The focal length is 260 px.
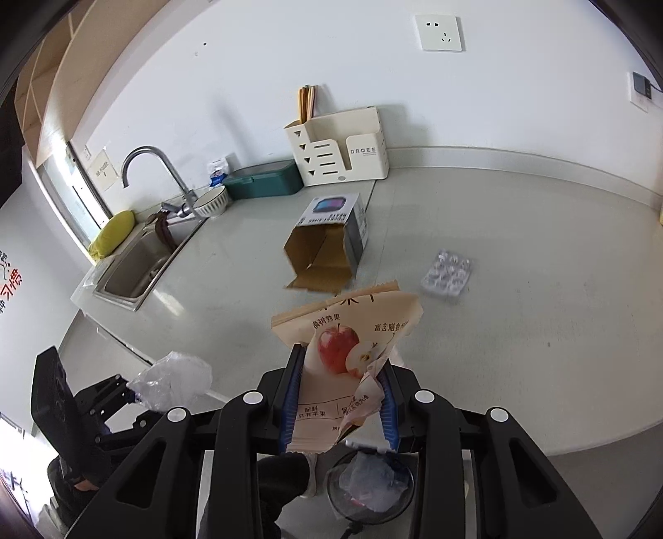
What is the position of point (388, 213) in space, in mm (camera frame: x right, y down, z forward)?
(97, -131, 445)

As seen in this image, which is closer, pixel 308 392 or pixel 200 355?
pixel 308 392

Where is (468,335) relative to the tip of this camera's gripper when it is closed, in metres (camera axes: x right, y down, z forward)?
(0.150, 0.020, 0.129)

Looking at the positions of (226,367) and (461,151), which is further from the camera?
(461,151)

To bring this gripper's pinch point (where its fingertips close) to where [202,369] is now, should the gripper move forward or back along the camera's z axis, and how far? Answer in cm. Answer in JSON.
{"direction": "forward", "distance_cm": 7.4}

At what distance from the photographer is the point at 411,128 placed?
0.49 meters

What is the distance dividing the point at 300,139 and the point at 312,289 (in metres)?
0.36

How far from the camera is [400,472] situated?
25.09 inches

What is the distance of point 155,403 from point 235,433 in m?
0.18

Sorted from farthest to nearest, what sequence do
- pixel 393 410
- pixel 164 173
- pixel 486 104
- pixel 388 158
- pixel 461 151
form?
pixel 164 173 → pixel 388 158 → pixel 461 151 → pixel 486 104 → pixel 393 410

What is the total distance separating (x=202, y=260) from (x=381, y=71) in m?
0.58

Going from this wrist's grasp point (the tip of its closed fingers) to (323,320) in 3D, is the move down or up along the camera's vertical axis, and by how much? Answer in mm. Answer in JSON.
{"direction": "up", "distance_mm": 21}

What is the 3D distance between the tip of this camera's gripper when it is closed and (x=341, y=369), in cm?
2.9

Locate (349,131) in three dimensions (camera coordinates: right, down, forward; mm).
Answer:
(33, -341, 491)

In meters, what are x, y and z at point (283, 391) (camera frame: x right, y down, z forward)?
(-0.019, 0.039, 0.088)

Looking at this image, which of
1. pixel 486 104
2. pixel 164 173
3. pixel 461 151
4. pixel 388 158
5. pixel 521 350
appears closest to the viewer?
pixel 521 350

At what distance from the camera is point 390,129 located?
508 mm

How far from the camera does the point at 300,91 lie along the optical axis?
471 millimetres

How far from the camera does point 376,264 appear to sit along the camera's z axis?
0.37 metres

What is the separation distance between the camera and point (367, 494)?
0.57 m

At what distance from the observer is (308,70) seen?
16.94 inches

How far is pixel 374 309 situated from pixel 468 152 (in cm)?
56.8

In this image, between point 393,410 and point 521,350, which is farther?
point 521,350

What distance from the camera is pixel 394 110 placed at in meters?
0.46

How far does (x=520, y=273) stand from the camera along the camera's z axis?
0.940 ft

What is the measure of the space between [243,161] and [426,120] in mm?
532

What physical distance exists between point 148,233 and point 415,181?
3.479 feet
